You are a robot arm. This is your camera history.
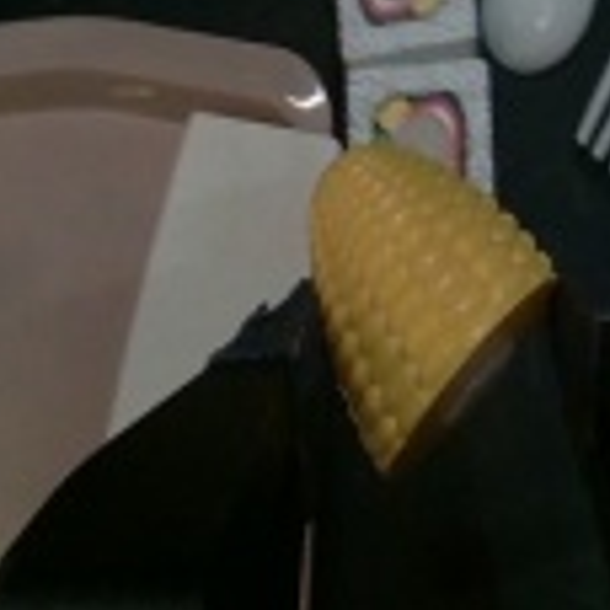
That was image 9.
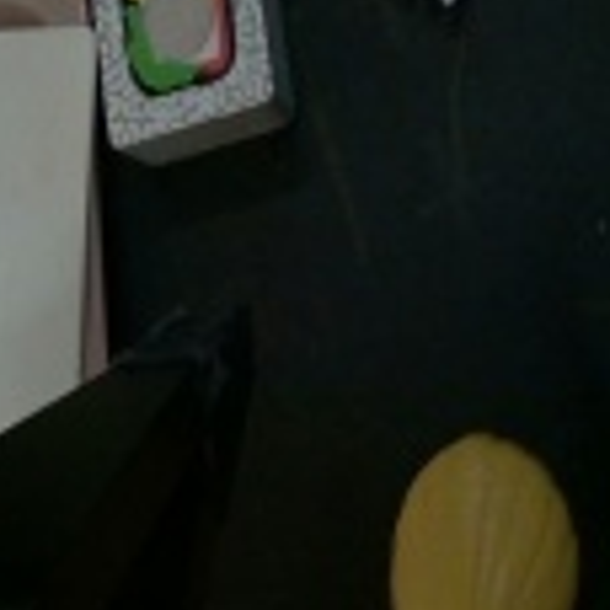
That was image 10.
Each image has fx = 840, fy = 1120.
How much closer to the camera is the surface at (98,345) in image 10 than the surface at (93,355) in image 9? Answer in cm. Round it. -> 5 cm
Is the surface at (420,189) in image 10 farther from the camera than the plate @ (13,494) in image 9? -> no
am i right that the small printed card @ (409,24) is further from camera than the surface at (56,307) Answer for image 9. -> no
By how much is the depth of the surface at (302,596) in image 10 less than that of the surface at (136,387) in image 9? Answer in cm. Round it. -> 5 cm
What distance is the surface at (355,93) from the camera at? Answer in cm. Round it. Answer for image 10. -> 18 cm
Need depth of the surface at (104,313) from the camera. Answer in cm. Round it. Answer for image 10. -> 19 cm
